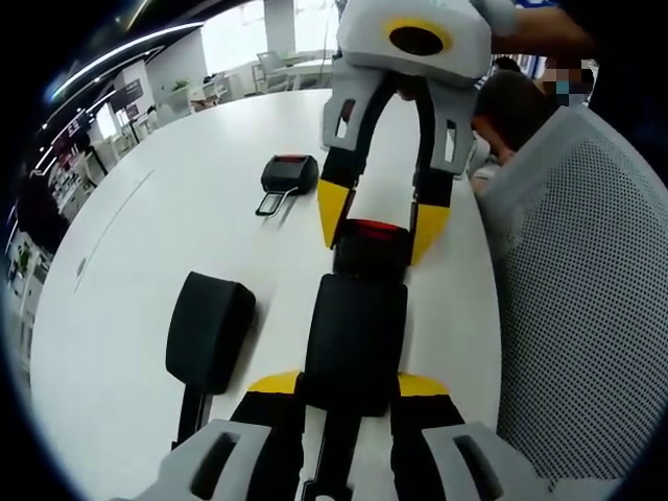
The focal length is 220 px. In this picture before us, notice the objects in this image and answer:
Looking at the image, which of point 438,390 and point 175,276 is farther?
point 175,276

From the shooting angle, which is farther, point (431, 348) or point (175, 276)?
point (175, 276)

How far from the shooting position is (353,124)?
0.398 feet

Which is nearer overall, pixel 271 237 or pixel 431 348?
pixel 431 348

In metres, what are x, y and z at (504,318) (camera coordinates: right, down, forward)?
(0.148, 0.048, 0.161)

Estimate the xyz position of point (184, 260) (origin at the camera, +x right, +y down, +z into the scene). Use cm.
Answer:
(-15.3, -0.6, 17.3)

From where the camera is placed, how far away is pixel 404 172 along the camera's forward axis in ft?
0.778

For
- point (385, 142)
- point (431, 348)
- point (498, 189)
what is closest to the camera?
point (431, 348)

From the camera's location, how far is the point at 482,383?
118 mm

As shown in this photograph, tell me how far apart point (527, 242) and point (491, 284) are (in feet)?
0.200

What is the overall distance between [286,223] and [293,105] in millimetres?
387

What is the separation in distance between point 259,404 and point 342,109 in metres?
0.166

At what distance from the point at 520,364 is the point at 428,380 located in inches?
4.55

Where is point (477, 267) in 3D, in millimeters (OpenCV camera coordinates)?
(117, 1, 168)

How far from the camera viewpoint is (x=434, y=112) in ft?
0.342

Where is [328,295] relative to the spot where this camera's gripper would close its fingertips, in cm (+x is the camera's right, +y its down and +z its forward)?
(-1.2, -4.3, 0.4)

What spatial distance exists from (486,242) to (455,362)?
12.2 cm

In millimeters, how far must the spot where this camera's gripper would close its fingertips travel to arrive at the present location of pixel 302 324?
47

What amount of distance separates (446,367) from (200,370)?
0.157 metres

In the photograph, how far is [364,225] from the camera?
0.151 metres

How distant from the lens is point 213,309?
118 millimetres

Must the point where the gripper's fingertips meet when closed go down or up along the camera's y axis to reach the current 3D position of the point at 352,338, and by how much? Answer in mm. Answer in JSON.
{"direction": "up", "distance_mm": 22}

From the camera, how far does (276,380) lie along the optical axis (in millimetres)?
90

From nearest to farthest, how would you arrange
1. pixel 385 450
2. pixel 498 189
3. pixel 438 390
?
pixel 438 390 < pixel 385 450 < pixel 498 189

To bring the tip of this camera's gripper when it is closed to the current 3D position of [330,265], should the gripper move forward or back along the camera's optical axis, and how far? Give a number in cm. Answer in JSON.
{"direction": "forward", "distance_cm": 5.4}

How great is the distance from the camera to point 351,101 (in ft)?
0.375

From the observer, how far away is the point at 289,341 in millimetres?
138
